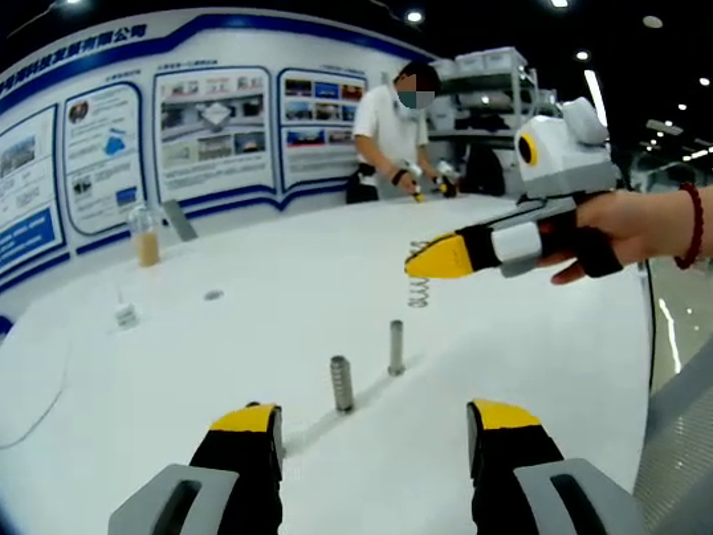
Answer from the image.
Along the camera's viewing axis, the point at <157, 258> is 67 cm out.
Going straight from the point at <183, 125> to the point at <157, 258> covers 153 cm.
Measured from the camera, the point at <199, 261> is 66 cm away.
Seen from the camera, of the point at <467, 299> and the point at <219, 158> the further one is the point at <219, 158>.
